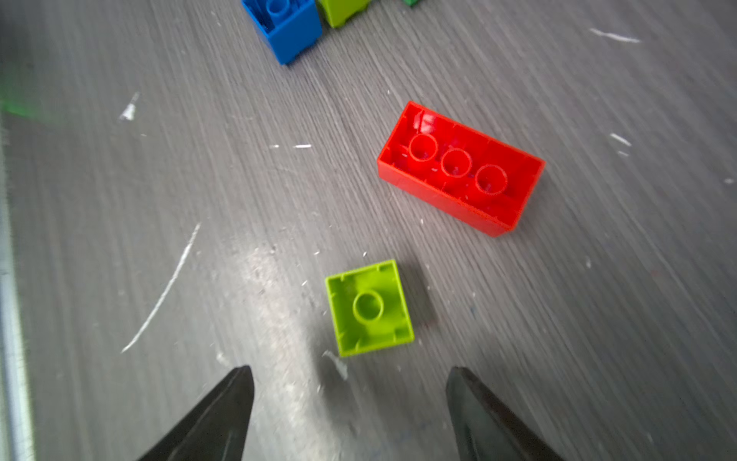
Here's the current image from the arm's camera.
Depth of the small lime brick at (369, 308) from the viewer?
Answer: Depth: 115 millimetres.
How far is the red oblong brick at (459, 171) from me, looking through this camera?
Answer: Close to 124 millimetres.
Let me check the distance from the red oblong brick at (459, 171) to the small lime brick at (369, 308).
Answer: Looks like 74 millimetres.
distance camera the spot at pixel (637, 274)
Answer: Roughly 115 millimetres from the viewpoint.
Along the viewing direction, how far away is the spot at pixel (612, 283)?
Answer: The spot at pixel (612, 283) sits about 116 millimetres away.
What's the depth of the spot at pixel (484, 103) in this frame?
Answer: Its depth is about 139 millimetres.
